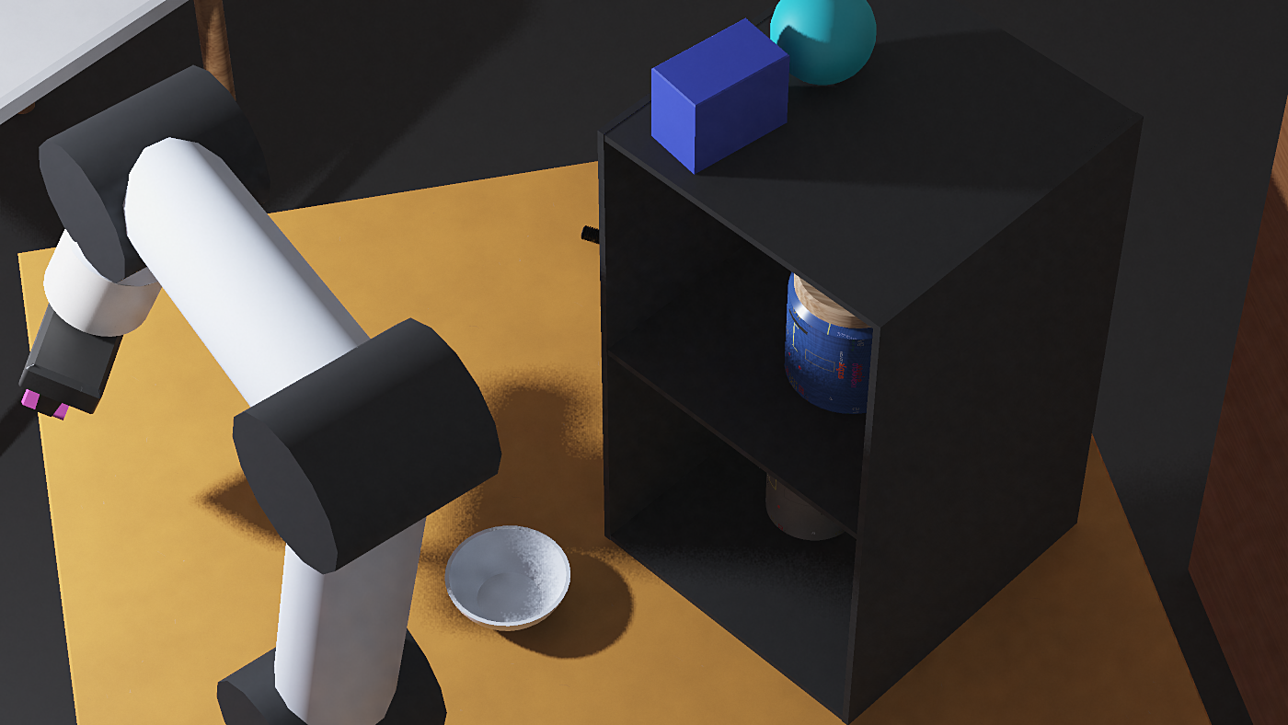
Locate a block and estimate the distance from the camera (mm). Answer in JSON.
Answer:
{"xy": [719, 96], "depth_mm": 1916}

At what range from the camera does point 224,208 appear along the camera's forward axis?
1918mm

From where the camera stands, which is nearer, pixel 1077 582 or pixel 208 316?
pixel 208 316

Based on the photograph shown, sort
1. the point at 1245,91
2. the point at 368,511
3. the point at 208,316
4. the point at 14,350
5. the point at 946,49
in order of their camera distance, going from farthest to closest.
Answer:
the point at 1245,91 > the point at 14,350 > the point at 946,49 > the point at 208,316 > the point at 368,511

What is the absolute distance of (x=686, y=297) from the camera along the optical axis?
84.99 inches

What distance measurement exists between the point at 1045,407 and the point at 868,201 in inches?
10.46

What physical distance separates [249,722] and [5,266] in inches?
60.41

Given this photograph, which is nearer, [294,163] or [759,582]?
[759,582]

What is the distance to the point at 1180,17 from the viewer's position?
3.712 m

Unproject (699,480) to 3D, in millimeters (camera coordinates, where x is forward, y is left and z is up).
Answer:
(2314, -41, -87)

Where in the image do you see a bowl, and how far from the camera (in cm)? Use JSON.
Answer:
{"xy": [507, 577], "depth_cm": 225.8}

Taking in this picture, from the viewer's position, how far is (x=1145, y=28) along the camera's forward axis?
3.699m

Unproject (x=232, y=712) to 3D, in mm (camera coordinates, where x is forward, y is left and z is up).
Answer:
(2045, 266, -226)

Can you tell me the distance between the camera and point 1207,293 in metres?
3.424

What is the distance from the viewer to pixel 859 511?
200.4 centimetres

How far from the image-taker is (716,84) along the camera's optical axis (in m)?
1.919

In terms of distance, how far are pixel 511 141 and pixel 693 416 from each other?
1.523 m

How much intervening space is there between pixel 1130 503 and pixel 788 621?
1078 mm

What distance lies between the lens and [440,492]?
1.738 metres
